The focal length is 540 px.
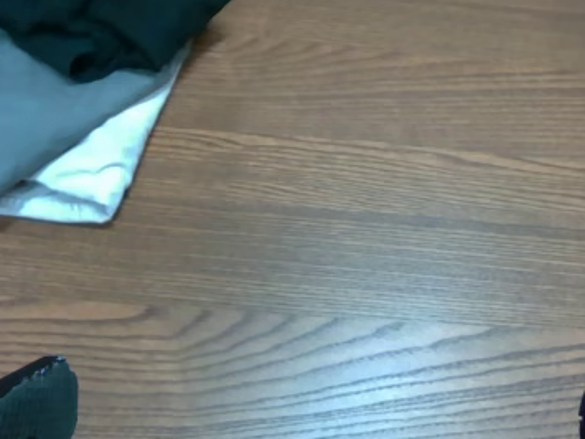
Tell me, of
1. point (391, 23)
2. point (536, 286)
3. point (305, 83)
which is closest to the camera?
point (536, 286)

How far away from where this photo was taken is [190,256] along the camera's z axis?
411 mm

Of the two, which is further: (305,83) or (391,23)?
(391,23)

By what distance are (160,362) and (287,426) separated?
0.095m

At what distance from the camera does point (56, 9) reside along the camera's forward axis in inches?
15.93

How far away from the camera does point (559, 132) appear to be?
0.490m

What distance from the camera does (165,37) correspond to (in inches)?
16.59

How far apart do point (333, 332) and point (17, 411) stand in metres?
0.317

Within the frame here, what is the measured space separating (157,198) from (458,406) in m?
0.273

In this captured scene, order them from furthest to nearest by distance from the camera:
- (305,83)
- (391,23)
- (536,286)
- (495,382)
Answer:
(391,23) → (305,83) → (536,286) → (495,382)

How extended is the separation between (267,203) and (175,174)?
0.080 metres

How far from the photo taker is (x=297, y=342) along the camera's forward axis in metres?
0.383

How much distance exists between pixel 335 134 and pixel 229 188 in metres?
0.108

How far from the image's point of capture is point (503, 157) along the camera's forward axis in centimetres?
47.2

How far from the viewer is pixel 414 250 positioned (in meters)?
0.422

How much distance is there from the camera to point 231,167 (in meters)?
0.451

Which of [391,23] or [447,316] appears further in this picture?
[391,23]

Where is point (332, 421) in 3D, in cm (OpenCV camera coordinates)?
(2.7, 13.3, 35.8)

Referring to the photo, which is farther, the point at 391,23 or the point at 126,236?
the point at 391,23

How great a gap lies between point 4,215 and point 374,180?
29.0 centimetres

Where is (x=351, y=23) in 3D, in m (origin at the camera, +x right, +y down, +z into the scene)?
(0.062, -0.202, 0.544)

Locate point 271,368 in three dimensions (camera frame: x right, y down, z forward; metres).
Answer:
(-0.014, 0.102, 0.373)

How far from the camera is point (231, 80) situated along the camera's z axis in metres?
0.497
